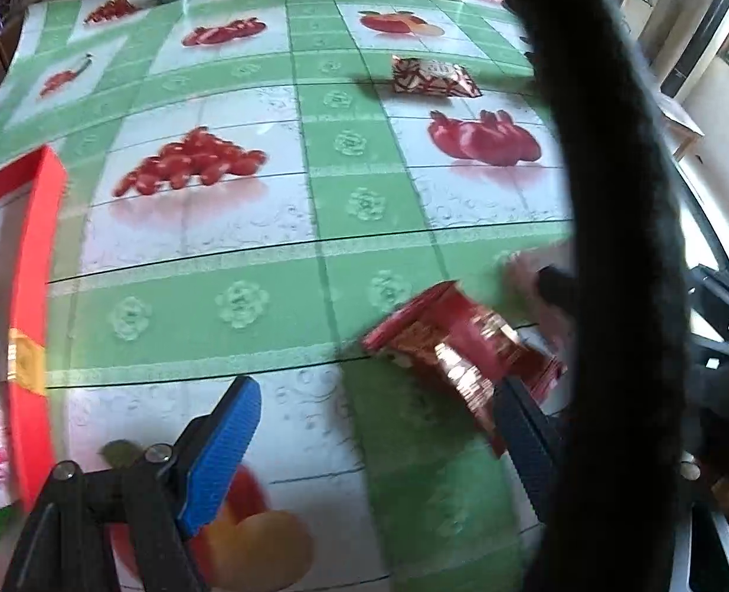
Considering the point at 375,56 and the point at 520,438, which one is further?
the point at 375,56

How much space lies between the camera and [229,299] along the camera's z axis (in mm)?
155

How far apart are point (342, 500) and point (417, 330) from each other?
7.4 centimetres

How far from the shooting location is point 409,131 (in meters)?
0.216

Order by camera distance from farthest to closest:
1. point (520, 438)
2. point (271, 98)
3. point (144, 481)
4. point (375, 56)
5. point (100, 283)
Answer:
point (375, 56)
point (271, 98)
point (100, 283)
point (520, 438)
point (144, 481)

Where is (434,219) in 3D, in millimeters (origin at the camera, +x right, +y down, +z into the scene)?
(37, -40, 186)

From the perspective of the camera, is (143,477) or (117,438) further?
(117,438)

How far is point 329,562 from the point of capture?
112 millimetres

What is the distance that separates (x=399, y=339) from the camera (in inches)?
5.73

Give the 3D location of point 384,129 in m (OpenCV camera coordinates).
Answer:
(0.012, -0.106, 0.215)

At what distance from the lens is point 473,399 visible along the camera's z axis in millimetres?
126

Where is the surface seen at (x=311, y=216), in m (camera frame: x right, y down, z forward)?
(-0.027, -0.040, 0.178)

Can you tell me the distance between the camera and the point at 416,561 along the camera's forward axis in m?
0.115

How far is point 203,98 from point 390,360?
22.2cm

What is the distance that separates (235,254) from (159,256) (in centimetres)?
4.1

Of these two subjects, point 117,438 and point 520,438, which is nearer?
point 520,438

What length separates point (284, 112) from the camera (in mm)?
213

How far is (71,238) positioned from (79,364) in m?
0.078

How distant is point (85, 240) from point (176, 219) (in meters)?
0.060

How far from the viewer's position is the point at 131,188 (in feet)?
0.575

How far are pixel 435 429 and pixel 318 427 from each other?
47mm

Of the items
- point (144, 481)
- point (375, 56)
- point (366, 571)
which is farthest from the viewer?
point (375, 56)

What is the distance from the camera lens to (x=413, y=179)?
19.7 centimetres
